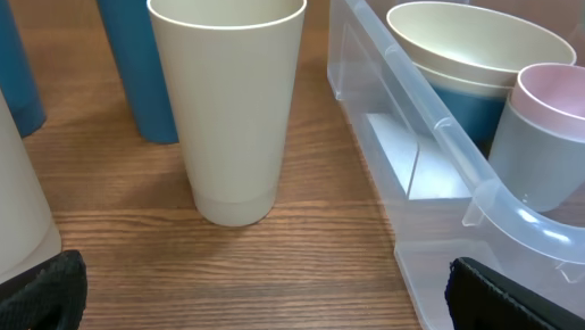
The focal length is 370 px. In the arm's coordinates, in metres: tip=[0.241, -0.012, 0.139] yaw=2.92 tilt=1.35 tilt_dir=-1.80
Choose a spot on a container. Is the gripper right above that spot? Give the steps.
Container: pixel (559, 250)
Where the gripper would land: below the image
Offset right in the image ≈ 0.105 m
Offset up in the image ≈ 0.024 m
Image right, in the arm's axes = (cos(yaw), sin(yaw)) = (cos(2.92), sin(2.92)) = (-0.976, 0.220)
Image up, in the arm's axes = (-sin(yaw), cos(yaw)) = (-0.220, -0.976)
Move = offset right × image right + offset up × image up = 0.105 × (-0.976, 0.220) + 0.024 × (-0.220, -0.976) = (-0.108, 0.000) m
New position = tip + move = (0.241, -0.012) + (-0.108, 0.000) = (0.133, -0.012) m
Distance to move = √((-0.108)² + 0.000²) = 0.108 m
Lined up (within 0.02 m)? 0.108 ≥ 0.02, so no
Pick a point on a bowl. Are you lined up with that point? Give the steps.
Bowl: pixel (468, 41)
Where the gripper would land: below the image
Offset right in the image ≈ 0.230 m
Offset up in the image ≈ 0.342 m
Image right, in the arm's axes = (cos(yaw), sin(yaw)) = (cos(2.92), sin(2.92)) = (-0.976, 0.220)
Image up, in the arm's axes = (-sin(yaw), cos(yaw)) = (-0.220, -0.976)
Move = offset right × image right + offset up × image up = 0.230 × (-0.976, 0.220) + 0.342 × (-0.220, -0.976) = (-0.300, -0.283) m
New position = tip + move = (0.241, -0.012) + (-0.300, -0.283) = (-0.059, -0.295) m
Distance to move = √((-0.300)² + (-0.283)²) = 0.412 m
Lined up (within 0.02 m)? 0.412 ≥ 0.02, so no
